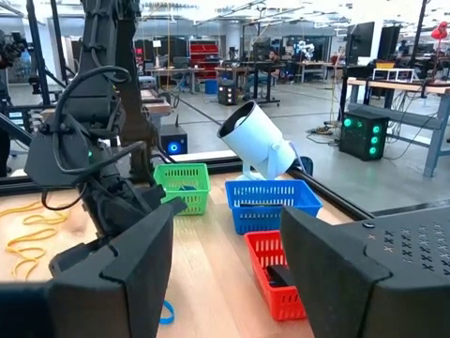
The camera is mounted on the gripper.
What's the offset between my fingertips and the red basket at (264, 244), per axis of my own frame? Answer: 7.5 cm to the right, 19.2 cm down, 26.1 cm forward
